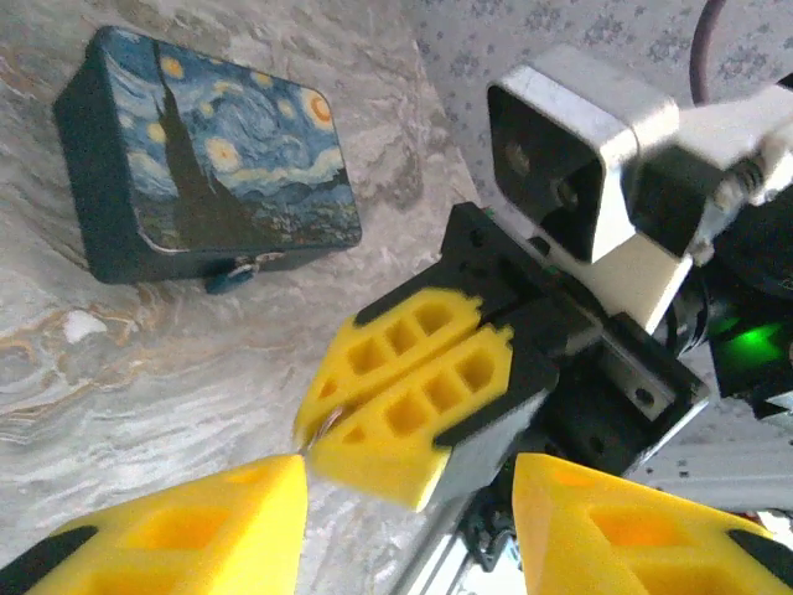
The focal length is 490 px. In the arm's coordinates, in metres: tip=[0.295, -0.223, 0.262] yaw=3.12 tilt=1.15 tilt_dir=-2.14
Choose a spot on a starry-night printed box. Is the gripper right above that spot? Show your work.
Starry-night printed box: pixel (205, 161)
Spot straight below the gripper: (33, 511)
Gap right in the image: about 0.013 m
Gap up in the image: about 0.187 m
Image right, in the arm's axes = (cos(yaw), sin(yaw)) = (cos(3.12), sin(3.12)) = (-1.000, 0.022)
Image up, in the arm's axes = (-sin(yaw), cos(yaw)) = (-0.022, -1.000)
Move = gap right * image right + gap up * image up = 0.013 * (-1.000, 0.022) + 0.187 * (-0.022, -1.000) = (-0.017, -0.187) m
Target = tip + move = (0.295, -0.223) + (-0.017, -0.187) = (0.278, -0.410) m
Length of the move = sqrt((-0.017)^2 + (-0.187)^2) = 0.188 m
Lined up (within 0.02 m)? 0.188 >= 0.02, so no
